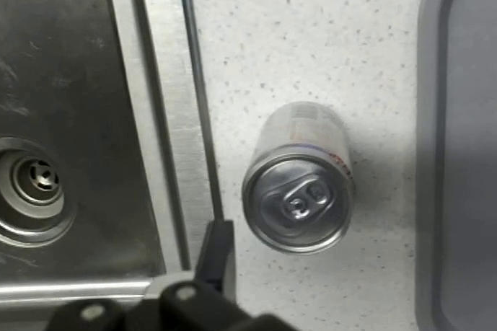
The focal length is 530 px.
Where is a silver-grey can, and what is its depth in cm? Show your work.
Pixel: (299, 187)
Edges: (248, 171), (353, 184)
Apparent size = sqrt((353 - 248)^2 + (184 - 171)^2) = 106 px
Actual size: about 5.2 cm
Depth = focal length * actual size / apparent size = 530 * 5.2 / 106 = 26.0 cm
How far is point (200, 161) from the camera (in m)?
0.351
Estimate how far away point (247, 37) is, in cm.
33.1
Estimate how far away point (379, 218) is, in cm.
36.3
